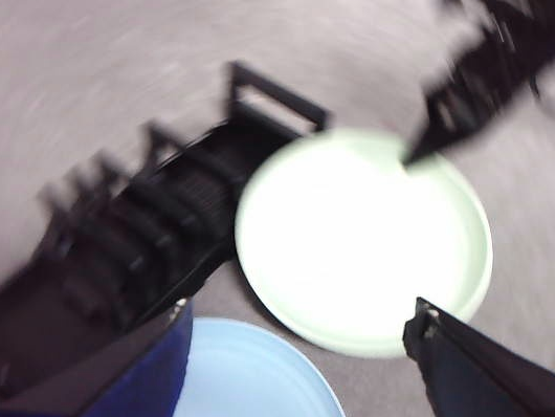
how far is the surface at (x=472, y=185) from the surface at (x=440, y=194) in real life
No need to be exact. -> ~41 mm
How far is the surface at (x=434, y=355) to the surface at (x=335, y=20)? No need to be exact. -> ~642 mm
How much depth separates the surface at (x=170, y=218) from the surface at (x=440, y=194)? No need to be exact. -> ~96 mm
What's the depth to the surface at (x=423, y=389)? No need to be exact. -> ~81 mm
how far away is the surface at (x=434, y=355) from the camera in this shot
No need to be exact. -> ~97 mm
